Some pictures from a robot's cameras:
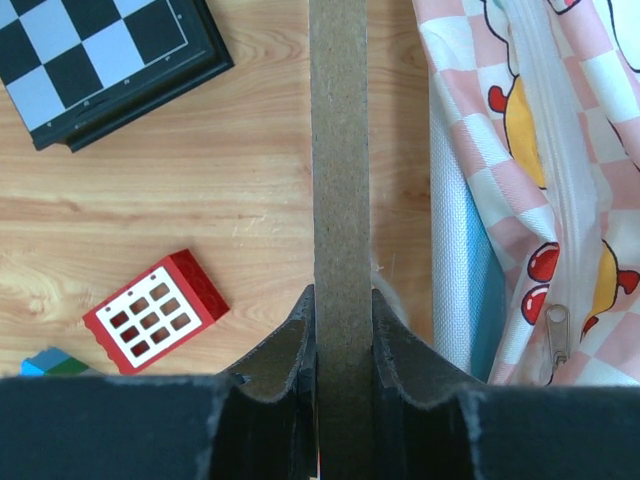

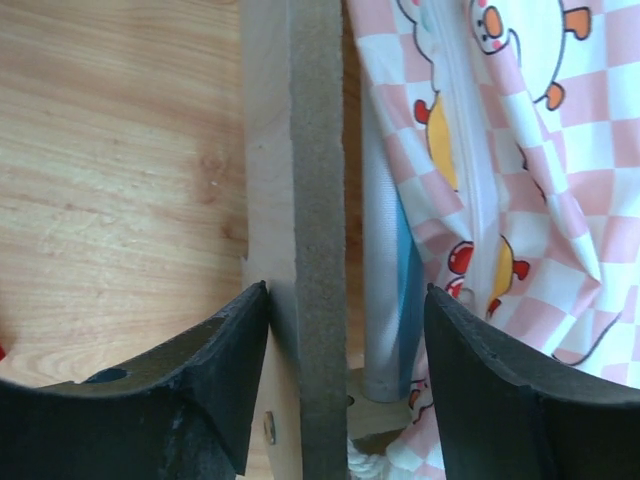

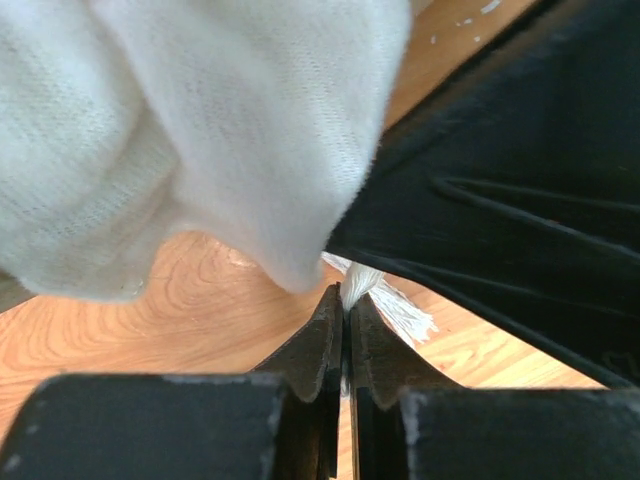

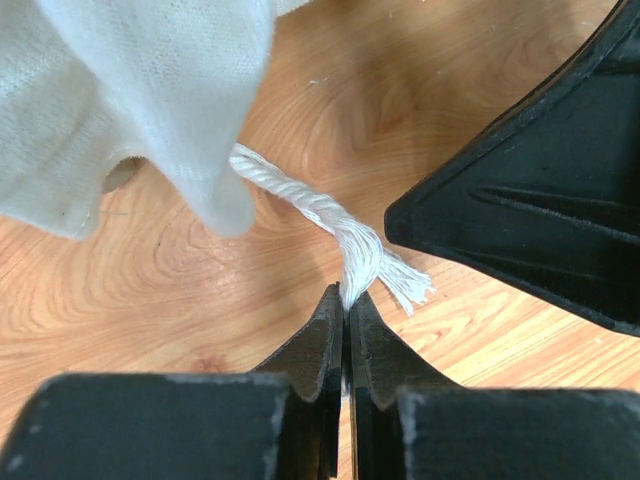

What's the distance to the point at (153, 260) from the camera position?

17.6cm

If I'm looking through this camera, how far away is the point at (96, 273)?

17.5cm

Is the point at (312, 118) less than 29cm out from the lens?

yes

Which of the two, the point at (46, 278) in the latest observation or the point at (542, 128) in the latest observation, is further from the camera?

the point at (46, 278) in the latest observation

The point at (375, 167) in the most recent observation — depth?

17.5cm

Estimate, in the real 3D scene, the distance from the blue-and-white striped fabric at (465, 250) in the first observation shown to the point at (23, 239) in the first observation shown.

40.3cm

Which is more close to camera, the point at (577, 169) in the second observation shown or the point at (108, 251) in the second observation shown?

the point at (577, 169) in the second observation shown

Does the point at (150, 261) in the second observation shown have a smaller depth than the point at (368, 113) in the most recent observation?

no

